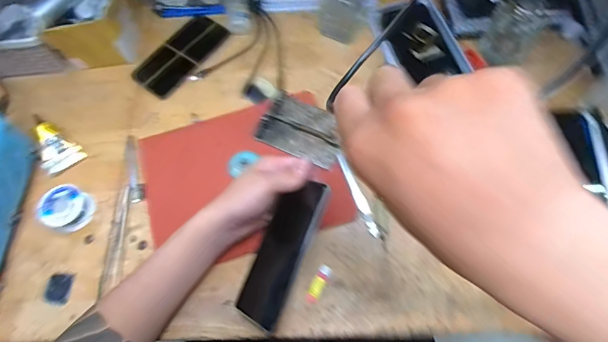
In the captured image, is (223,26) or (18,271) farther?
(223,26)

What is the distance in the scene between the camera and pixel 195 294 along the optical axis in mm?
470

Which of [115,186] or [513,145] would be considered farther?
[115,186]

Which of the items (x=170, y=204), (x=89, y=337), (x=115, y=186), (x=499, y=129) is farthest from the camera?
(x=170, y=204)

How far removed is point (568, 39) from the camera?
582 mm

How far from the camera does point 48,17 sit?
1.767 ft

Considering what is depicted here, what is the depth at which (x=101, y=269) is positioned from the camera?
493 mm

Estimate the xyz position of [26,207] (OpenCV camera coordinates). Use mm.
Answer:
(-372, 49, 530)

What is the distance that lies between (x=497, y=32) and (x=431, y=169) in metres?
0.475

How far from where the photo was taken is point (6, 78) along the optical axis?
25.23 inches

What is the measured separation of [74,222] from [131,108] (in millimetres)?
179

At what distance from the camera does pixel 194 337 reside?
0.450 meters

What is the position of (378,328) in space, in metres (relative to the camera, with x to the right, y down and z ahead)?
(0.083, 0.176, 0.440)

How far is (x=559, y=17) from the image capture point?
0.578 meters

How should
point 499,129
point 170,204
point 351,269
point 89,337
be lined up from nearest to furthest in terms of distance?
1. point 499,129
2. point 89,337
3. point 351,269
4. point 170,204

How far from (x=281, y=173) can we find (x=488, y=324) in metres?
0.285

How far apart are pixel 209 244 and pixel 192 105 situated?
0.236 metres

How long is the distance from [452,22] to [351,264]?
391mm

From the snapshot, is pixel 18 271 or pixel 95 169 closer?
pixel 18 271

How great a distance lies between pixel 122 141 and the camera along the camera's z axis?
1.868 feet

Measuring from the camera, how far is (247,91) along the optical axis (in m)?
0.580

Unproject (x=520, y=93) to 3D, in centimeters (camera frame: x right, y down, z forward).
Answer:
(8.4, -3.0, 15.3)

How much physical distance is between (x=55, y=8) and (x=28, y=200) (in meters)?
0.264
